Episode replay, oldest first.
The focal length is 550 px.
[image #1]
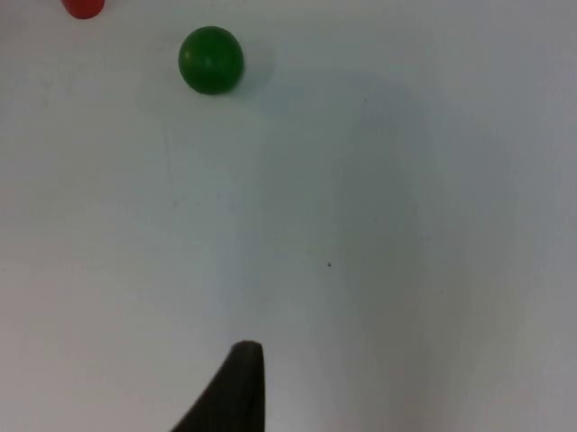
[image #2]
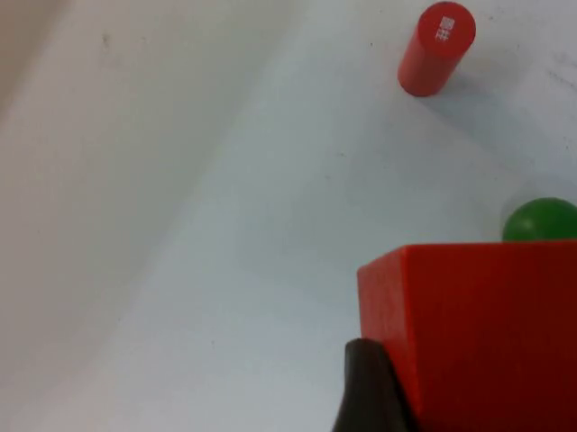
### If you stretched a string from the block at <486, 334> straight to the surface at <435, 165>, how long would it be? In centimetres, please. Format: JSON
{"result_cm": 24.0}

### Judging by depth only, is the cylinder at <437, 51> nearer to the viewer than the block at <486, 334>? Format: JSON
{"result": false}

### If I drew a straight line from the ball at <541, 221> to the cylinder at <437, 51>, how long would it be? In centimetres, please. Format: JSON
{"result_cm": 10.1}

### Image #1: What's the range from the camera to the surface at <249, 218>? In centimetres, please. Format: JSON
{"result_cm": 36.1}

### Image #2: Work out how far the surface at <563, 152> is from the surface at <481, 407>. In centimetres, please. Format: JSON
{"result_cm": 27.0}

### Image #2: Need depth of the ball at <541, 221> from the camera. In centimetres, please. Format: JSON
{"result_cm": 27.9}

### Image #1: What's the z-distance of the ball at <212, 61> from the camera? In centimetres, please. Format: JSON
{"result_cm": 35.0}

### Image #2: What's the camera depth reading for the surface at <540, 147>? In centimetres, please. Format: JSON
{"result_cm": 31.9}

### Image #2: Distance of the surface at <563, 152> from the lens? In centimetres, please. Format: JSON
{"result_cm": 31.8}

